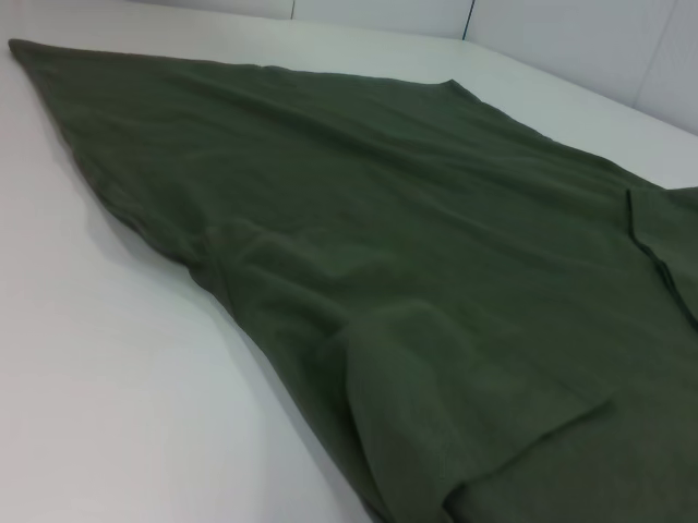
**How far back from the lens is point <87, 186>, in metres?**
0.402 metres

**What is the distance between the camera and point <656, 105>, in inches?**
40.3 inches

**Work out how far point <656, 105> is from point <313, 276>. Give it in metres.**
0.882 metres

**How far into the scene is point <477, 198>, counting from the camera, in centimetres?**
51.2 centimetres

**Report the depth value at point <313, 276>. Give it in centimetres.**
33.7 centimetres

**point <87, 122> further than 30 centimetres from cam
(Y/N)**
Y

